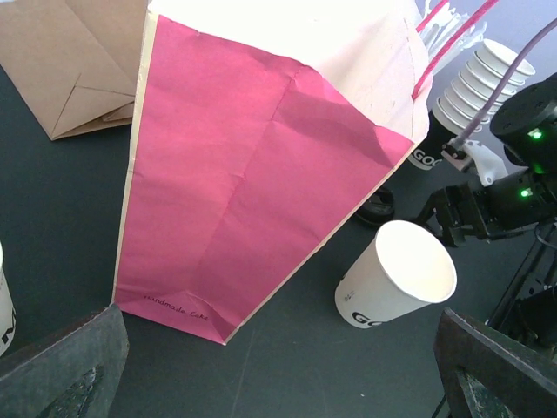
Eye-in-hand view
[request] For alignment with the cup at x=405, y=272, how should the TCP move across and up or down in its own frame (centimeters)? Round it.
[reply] right by 11cm, down by 11cm
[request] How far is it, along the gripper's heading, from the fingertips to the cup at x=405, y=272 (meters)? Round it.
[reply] 0.18m
